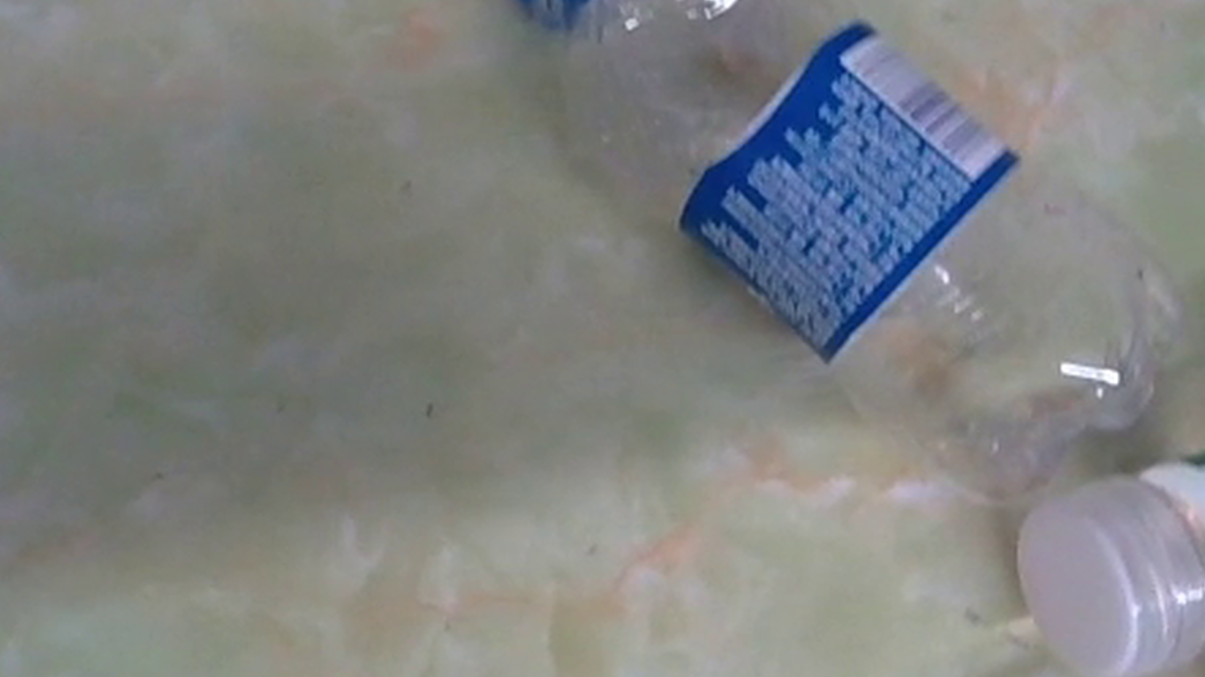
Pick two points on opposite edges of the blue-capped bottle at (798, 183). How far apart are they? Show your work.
Actual size ≈ 5.1 cm
Opposite edges: (728, 263), (907, 59)
Size in pixels = √((907 − 728)² + (263 − 59)²) = 271 px
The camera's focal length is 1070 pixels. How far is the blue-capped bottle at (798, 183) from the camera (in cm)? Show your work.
Distance from the camera = focal length × actual size ÷ size in pixels = 1070 × 5.1 ÷ 271 = 20.1 cm
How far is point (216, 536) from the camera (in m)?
0.199
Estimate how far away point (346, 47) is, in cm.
22.5
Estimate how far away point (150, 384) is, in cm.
20.1
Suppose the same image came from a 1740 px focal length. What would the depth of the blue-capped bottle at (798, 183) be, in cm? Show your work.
Distance from the camera = focal length × actual size ÷ size in pixels = 1740 × 5.1 ÷ 271 = 32.7 cm
